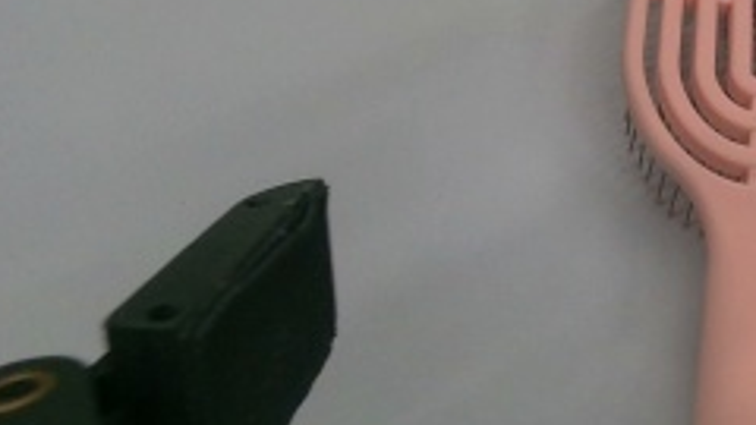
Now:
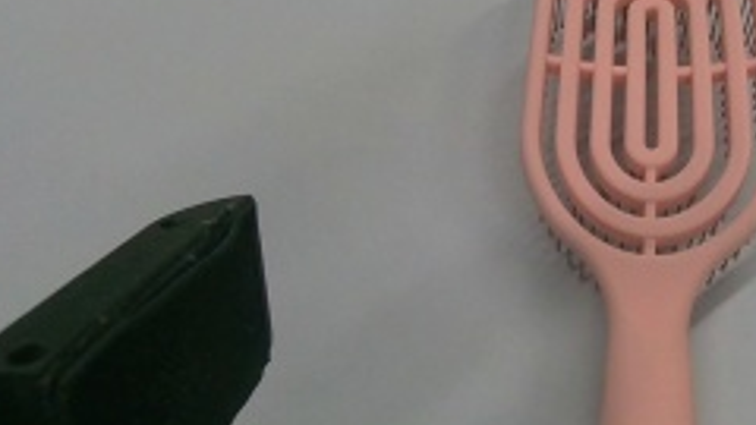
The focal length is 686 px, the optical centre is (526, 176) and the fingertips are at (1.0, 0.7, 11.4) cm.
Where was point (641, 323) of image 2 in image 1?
[744, 252]
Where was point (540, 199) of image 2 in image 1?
[643, 123]
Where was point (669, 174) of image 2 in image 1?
out of view
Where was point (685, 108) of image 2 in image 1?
out of view
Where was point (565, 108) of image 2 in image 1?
[669, 32]
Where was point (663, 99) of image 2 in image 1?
out of view
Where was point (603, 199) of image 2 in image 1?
[707, 126]
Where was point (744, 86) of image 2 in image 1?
out of view
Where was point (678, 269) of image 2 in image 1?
out of view
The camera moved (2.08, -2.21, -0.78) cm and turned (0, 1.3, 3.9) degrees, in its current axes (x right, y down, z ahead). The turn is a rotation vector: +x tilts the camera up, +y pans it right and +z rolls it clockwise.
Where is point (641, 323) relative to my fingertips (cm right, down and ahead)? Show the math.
In image 1: (744, 252)
Lens distortion: small
Without the rotation = (744, 252) rotated by (0, -1.3, -3.9) degrees = (732, 237)
Shift in x = 732 - 641 = 91 px
Pixels from centre = 732 - 526 = 206 px
Depth = (focal length * move right - pixels from centre * move ahead) / shift = (686 * 2.08 - 206 * (-0.78)) / 91 = (1426.88 - (-160.68)) / 91 = 1587.56 / 91 = 17.4 cm
Right of the camera = (x - centre x) * depth / focal length = (641 - 526) * 17.4 / 686 = 2.9 cm
Down from the camera = (y - centre y) * depth / focal length = (323 - 176) * 17.4 / 686 = 3.7 cm
Offset = (right, down, depth) - fingertips = (2.9, 3.7, 17.4) - (1.0, 0.7, 11.4) = (1.9, 3.0, 6.0) cm
Would closing now pinch that exact spot? no
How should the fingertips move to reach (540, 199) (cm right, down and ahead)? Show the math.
In image 1: (643, 123)
Lens distortion: small
Without the rotation = (643, 123) rotated by (0, -1.3, -3.9) degrees = (623, 116)
Shift in x = 623 - 540 = 83 px
Pixels from centre = 623 - 526 = 97 px
Depth = (focal length * move right - pixels from centre * move ahead) / shift = (686 * 2.08 - 97 * (-0.78)) / 83 = (1426.88 - (-75.66)) / 83 = 1502.54 / 83 = 18.1 cm
Right of the camera = (x - centre x) * depth / focal length = (540 - 526) * 18.1 / 686 = 0.4 cm
Down from the camera = (y - centre y) * depth / focal length = (199 - 176) * 18.1 / 686 = 0.6 cm
Offset = (right, down, depth) - fingertips = (0.4, 0.6, 18.1) - (1.0, 0.7, 11.4) = (-0.6, -0.1, 6.7) cm
Would closing now pinch that exact spot? no
